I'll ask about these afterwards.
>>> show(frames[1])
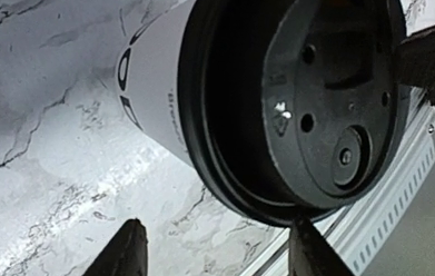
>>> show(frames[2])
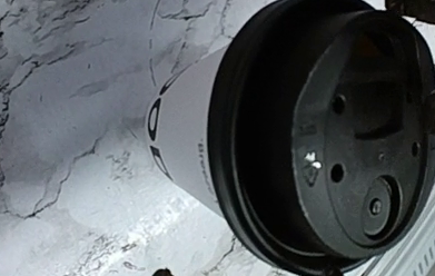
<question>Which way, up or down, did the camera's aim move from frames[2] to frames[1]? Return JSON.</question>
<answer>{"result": "down"}</answer>
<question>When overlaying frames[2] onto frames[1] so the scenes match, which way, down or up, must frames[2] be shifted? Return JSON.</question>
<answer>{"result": "up"}</answer>
